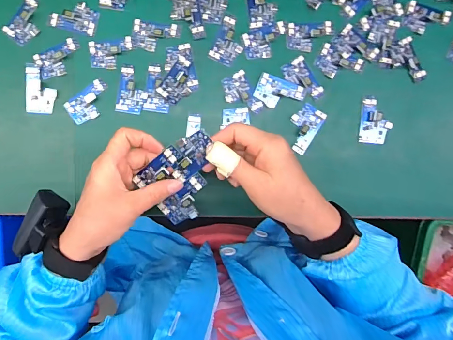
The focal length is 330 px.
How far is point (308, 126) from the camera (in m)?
0.41
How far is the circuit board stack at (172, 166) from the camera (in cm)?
33.4
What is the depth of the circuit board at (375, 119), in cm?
41.2
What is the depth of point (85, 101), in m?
0.40
